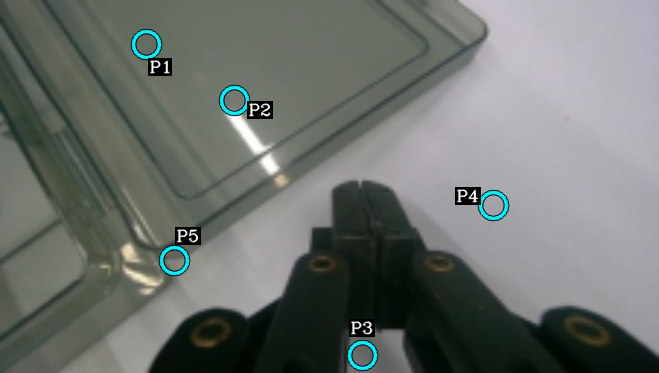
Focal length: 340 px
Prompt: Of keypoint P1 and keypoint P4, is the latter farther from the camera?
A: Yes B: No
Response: B

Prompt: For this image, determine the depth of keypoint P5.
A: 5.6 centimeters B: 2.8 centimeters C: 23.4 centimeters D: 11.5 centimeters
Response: D

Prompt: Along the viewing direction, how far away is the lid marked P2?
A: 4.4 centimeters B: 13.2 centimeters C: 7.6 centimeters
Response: B

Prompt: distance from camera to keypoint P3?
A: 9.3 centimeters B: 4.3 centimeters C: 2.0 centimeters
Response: A

